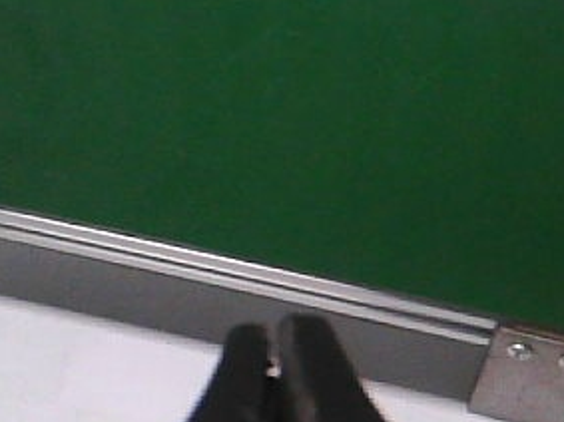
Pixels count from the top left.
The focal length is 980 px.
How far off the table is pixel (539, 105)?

It's 67 mm up.

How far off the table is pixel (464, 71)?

It's 67 mm up.

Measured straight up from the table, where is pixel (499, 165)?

It's 67 mm up.

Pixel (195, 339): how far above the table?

It's 0 mm up.

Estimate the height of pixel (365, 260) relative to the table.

Its height is 68 mm.

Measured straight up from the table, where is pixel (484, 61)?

Its height is 67 mm.

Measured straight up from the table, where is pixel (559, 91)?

Its height is 66 mm.

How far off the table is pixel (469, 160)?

It's 67 mm up.

